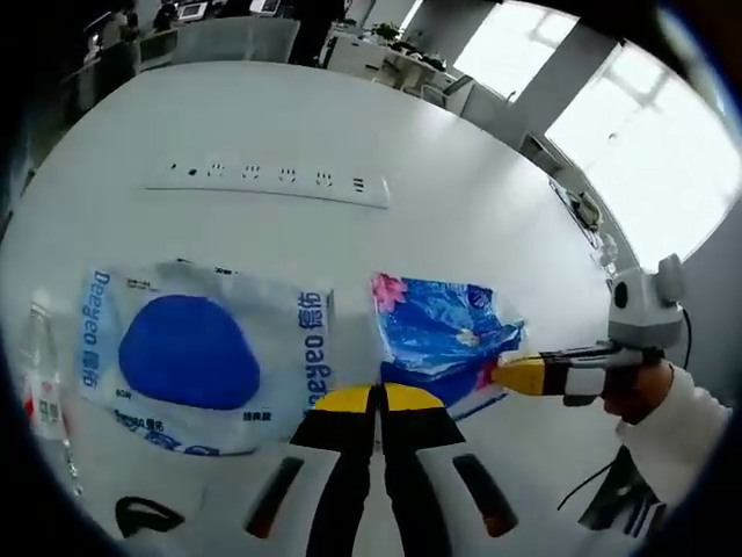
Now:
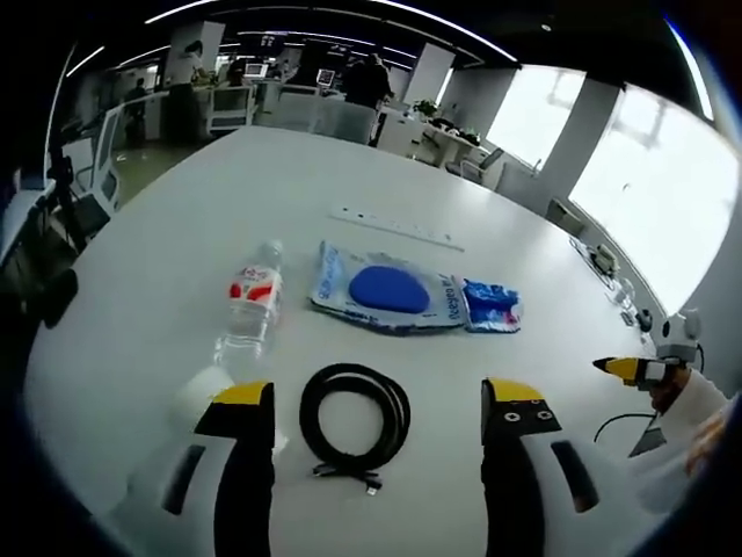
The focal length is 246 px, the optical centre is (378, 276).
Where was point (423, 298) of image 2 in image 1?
[248, 371]
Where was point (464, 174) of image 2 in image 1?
[424, 97]
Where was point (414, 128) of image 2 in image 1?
[372, 52]
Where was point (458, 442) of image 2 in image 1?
out of view
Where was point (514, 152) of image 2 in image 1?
[484, 82]
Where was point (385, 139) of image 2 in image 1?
[335, 63]
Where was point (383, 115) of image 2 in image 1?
[334, 39]
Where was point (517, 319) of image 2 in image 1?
hidden
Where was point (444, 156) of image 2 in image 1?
[404, 80]
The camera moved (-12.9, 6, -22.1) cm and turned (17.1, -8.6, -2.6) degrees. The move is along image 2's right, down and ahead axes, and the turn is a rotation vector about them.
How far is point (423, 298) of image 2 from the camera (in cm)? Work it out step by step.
In image 1: (248, 371)
Lens distortion: too large to triangulate
Estimated depth ≈ 33.3 cm
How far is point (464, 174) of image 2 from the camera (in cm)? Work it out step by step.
In image 1: (424, 97)
Lens distortion: too large to triangulate
Estimated depth ≈ 261.7 cm
